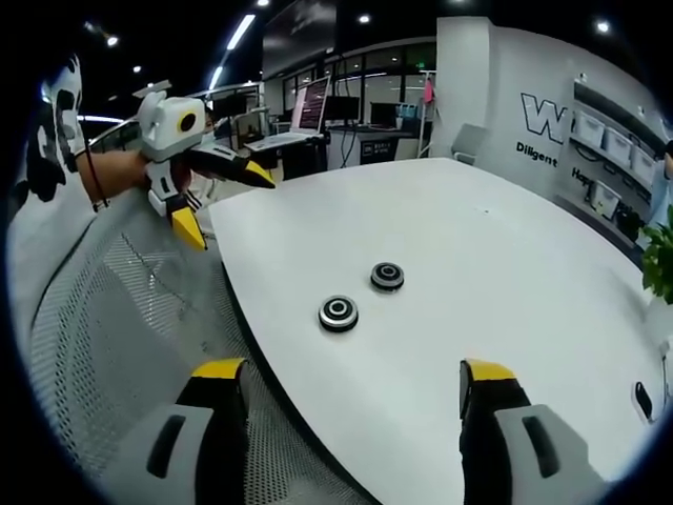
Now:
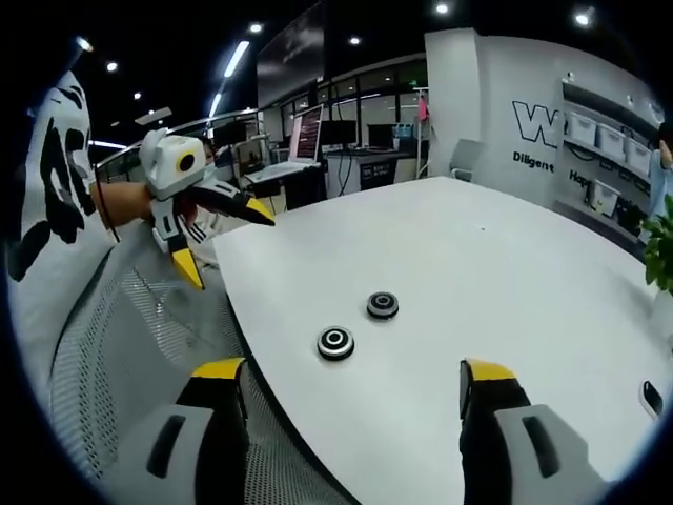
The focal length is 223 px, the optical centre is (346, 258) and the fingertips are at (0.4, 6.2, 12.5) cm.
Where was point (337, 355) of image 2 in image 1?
[340, 327]
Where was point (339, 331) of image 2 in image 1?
[342, 301]
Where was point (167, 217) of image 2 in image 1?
[165, 178]
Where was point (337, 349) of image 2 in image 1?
[340, 320]
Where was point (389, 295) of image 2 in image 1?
[395, 266]
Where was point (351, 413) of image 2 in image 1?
[355, 391]
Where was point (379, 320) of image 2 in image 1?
[383, 291]
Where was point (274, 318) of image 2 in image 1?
[273, 286]
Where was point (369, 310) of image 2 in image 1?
[374, 281]
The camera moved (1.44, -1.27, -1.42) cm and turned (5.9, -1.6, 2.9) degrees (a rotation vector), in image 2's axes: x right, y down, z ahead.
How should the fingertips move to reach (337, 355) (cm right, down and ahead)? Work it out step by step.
Same point in image 1: (340, 327)
Lens distortion: too large to triangulate
Estimated depth ≈ 22.8 cm
Right of the camera ≈ -1.1 cm
Down from the camera ≈ 10.7 cm
Offset = (right, down, depth) − fingertips = (-1.1, 10.7, 22.8) − (0.4, 6.2, 12.5) = (-1.5, 4.5, 10.3) cm
Between the fingers? no
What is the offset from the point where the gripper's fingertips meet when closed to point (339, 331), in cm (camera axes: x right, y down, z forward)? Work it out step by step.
Same point in image 1: (342, 301)
Lens distortion: too large to triangulate
Estimated depth ≈ 25.1 cm
Right of the camera ≈ -0.9 cm
Down from the camera ≈ 8.6 cm
Offset = (right, down, depth) − fingertips = (-0.9, 8.6, 25.1) − (0.4, 6.2, 12.5) = (-1.3, 2.4, 12.6) cm
Between the fingers? no
